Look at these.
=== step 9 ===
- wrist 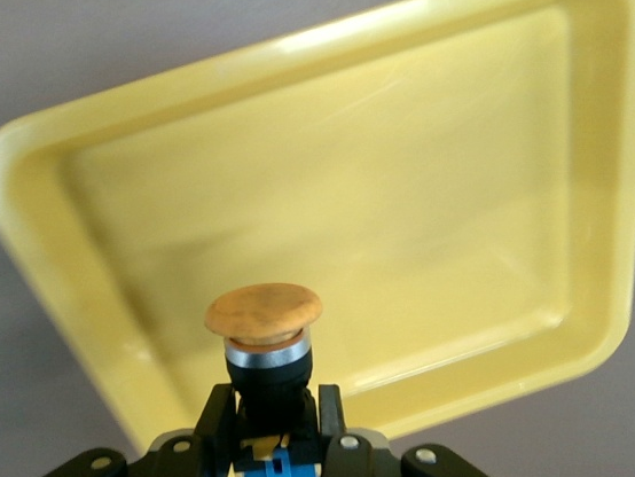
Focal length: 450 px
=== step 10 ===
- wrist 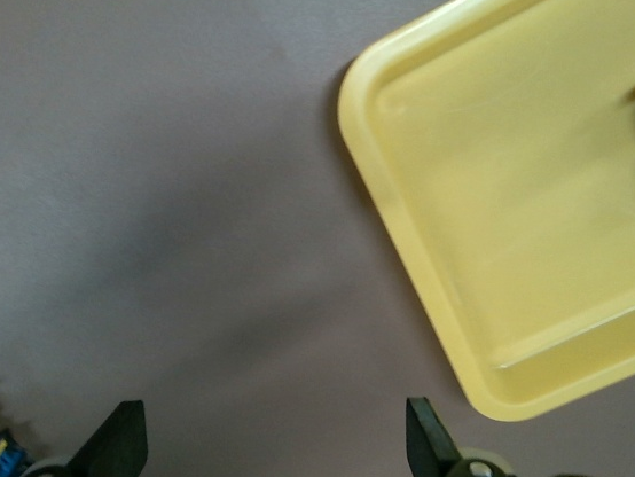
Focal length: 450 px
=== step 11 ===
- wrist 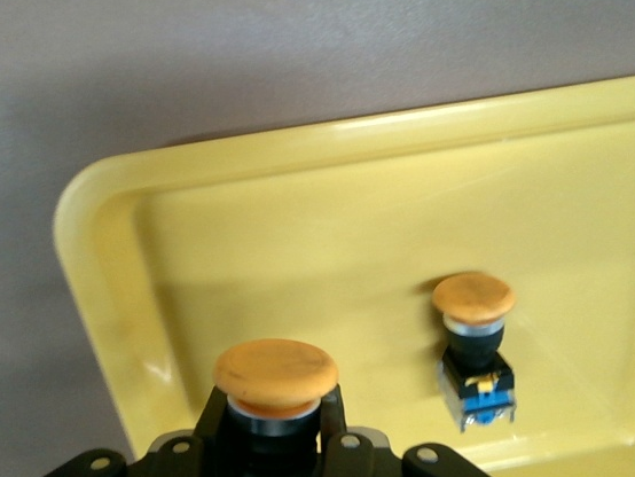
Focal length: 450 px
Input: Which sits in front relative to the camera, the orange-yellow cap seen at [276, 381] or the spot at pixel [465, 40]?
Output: The orange-yellow cap seen at [276, 381]
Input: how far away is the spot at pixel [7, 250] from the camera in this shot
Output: About 20.6 centimetres
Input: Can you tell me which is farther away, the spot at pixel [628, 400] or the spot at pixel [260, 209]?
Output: The spot at pixel [628, 400]
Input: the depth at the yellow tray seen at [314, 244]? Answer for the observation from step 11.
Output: About 22.3 centimetres
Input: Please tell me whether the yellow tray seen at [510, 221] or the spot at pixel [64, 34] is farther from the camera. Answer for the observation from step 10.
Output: The yellow tray seen at [510, 221]
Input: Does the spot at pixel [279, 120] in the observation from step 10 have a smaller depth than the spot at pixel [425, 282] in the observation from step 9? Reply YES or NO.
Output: YES
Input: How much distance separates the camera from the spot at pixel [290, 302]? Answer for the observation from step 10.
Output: About 29.1 centimetres
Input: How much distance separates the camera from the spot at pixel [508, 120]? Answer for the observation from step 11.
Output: About 18.9 centimetres
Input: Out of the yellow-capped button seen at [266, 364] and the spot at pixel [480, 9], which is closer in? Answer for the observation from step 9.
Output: The yellow-capped button seen at [266, 364]
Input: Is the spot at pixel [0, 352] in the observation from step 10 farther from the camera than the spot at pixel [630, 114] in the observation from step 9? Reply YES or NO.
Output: YES
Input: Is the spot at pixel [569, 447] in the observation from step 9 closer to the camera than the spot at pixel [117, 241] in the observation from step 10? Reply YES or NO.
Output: NO
